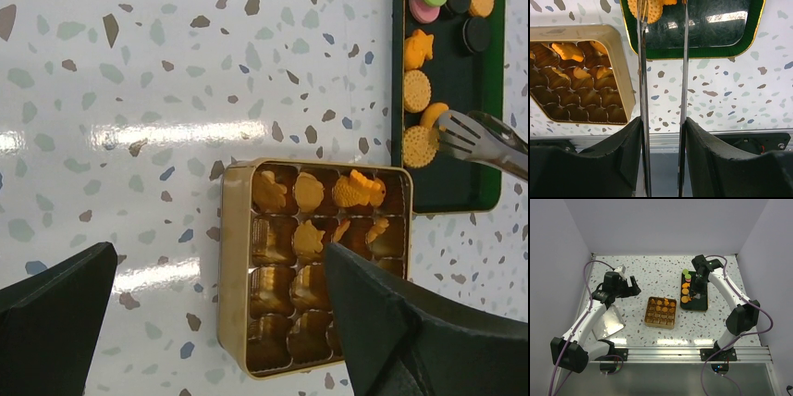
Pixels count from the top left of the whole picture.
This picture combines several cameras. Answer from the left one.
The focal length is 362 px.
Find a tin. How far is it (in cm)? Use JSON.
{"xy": [234, 270], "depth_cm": 30.3}
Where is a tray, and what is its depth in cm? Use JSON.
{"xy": [458, 173], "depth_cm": 46.6}
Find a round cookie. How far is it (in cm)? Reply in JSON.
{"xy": [419, 146], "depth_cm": 40.8}
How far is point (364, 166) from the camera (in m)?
0.328
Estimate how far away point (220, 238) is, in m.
0.334
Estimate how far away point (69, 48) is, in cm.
28.0
